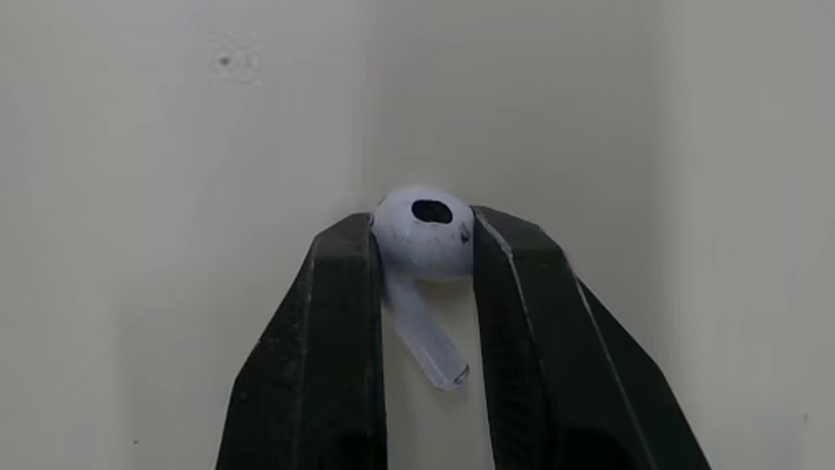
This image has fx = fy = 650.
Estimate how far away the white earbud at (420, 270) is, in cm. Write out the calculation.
Physical size ~ 2.6 cm
Opposite edges: (417, 362), (423, 186)
Apparent size = sqrt((423 - 417)**2 + (362 - 186)**2) = 176 px
Distance from the camera = focal length * physical size / apparent size = 650 * 2.6 / 176 = 9.6 cm
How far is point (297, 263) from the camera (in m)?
0.100
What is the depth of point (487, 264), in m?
0.086
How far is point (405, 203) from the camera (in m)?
0.095
